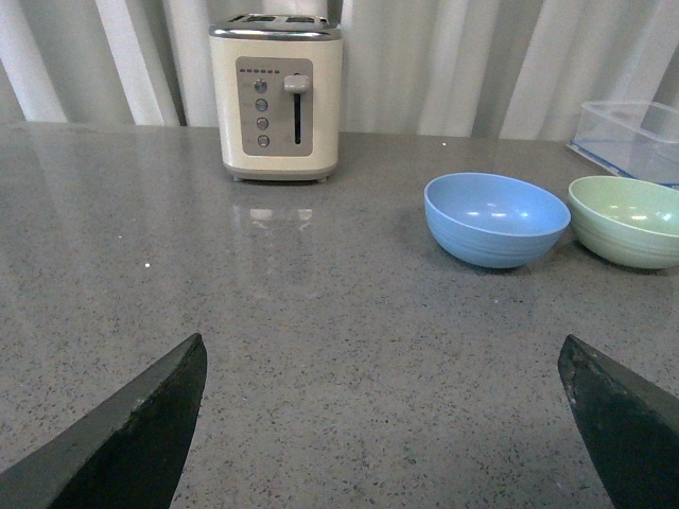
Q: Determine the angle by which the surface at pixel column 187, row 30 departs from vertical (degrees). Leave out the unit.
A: 4
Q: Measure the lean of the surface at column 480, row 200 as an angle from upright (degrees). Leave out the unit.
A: 22
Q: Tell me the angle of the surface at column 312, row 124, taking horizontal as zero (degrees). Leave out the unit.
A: 86
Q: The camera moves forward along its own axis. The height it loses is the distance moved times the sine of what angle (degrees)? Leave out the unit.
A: 32
